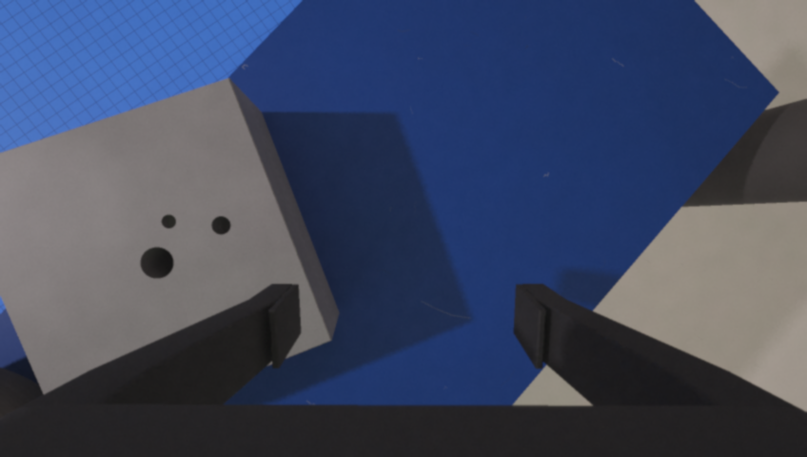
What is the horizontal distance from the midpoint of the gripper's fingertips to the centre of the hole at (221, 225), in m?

0.10

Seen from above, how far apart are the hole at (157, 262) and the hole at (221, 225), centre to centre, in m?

0.04

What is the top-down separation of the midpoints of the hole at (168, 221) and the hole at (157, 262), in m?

0.02

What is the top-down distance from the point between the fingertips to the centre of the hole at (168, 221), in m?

0.12

